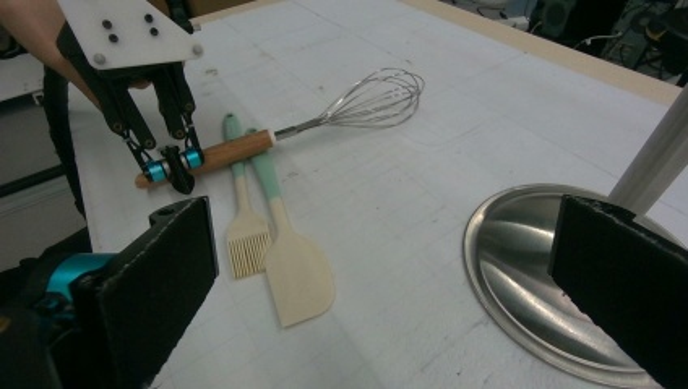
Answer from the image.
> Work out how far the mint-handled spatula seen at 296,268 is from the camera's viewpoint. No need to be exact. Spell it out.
two hundred forty-four millimetres
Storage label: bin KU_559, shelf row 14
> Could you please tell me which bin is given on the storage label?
Bin KU_559
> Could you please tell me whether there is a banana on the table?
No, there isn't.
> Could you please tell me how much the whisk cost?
I'm afraid the photo can't tell me what the whisk cost.
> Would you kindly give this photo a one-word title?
Utensils
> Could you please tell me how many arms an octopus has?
An octopus has eight arms.
